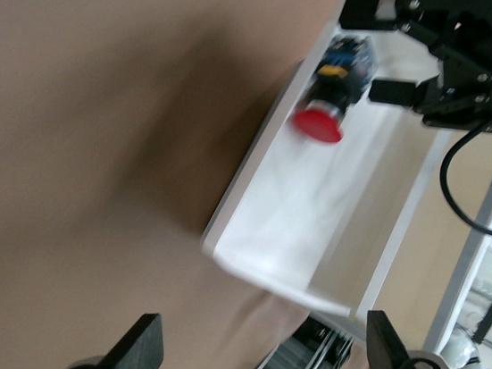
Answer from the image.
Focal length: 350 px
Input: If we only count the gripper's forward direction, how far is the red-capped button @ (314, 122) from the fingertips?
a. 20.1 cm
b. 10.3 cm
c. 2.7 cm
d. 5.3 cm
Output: b.
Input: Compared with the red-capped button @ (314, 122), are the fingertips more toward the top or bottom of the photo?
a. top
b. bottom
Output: b.
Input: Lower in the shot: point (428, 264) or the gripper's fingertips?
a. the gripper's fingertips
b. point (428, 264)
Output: a.
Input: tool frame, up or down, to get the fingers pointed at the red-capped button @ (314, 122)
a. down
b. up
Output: b.
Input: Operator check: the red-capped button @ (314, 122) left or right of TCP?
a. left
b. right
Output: b.
